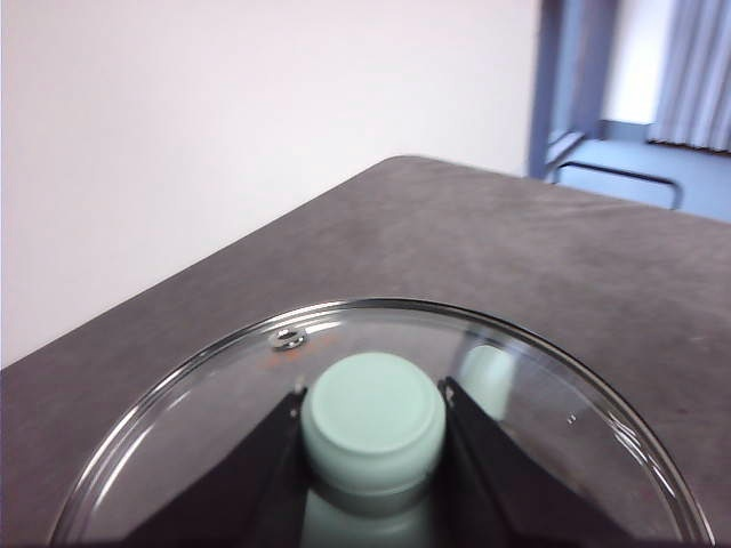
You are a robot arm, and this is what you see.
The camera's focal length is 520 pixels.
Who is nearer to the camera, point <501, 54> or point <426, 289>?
point <426, 289>
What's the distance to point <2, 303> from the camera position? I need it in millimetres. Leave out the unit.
483
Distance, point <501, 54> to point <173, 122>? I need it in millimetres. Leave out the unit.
810
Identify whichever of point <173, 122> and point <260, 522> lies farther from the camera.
point <173, 122>
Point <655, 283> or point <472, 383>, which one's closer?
point <472, 383>
